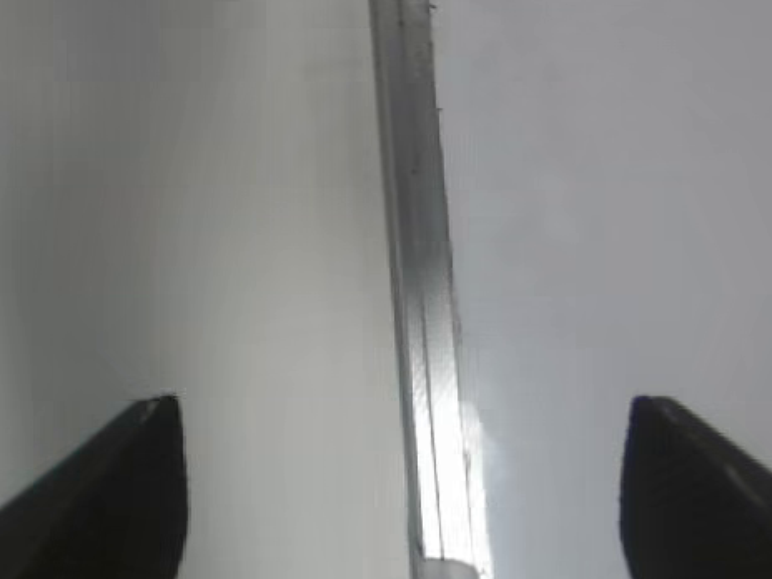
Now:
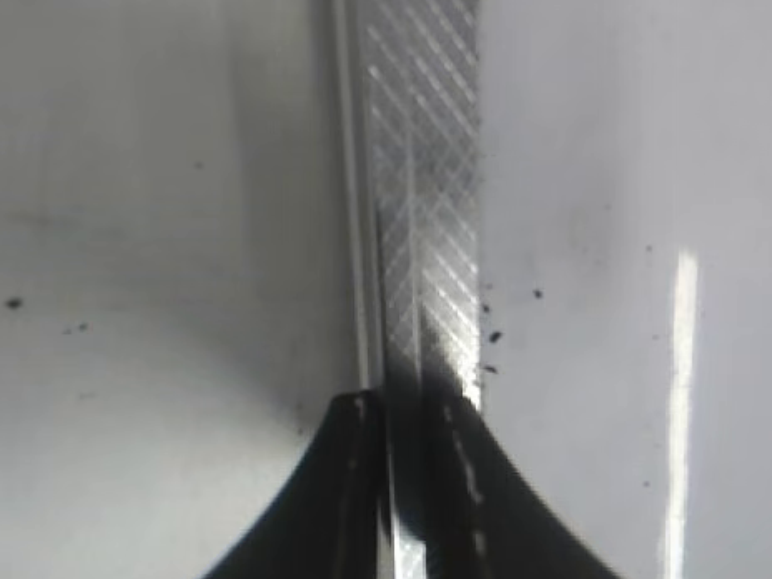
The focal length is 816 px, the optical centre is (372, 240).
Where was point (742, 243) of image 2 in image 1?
out of view
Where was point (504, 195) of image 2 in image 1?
out of view
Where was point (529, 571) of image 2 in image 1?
on the gripper
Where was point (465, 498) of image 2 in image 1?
on the gripper
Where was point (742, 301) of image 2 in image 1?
[549, 3]
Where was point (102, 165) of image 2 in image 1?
out of view
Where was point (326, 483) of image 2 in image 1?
on the gripper
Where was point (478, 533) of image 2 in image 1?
on the gripper
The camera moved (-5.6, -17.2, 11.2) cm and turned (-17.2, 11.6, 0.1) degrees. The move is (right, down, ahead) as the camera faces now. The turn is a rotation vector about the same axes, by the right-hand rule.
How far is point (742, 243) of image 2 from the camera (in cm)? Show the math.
Match in image 1: out of view, so can't triangulate
Depth ≈ 13.5 cm
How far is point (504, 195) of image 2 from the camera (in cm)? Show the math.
Match in image 1: out of view, so can't triangulate
Depth ≈ 12.1 cm
